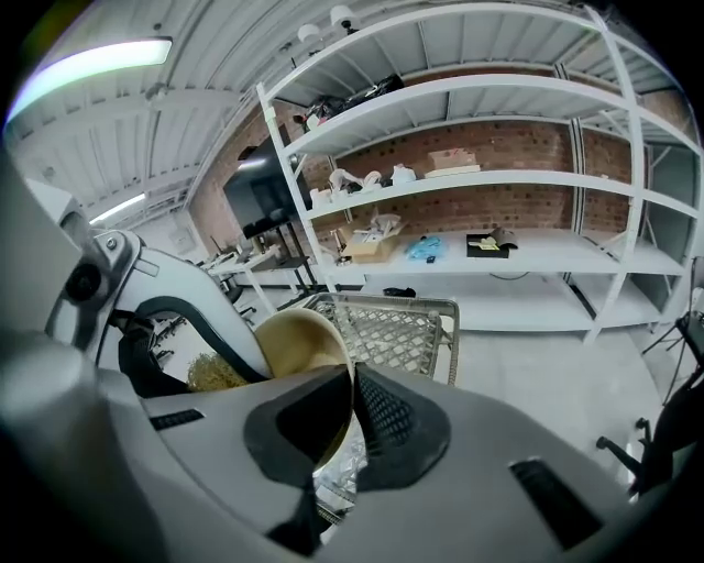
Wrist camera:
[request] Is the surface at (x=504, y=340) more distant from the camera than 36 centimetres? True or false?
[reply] true
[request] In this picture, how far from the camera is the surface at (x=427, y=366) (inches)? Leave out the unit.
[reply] 13.6
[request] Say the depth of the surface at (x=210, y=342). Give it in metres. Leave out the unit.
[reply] 0.071
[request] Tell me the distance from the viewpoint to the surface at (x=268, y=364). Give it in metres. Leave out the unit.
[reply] 0.093
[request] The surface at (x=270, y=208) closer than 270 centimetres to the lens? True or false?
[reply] true
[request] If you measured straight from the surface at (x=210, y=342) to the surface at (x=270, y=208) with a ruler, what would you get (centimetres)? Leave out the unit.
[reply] 146.1
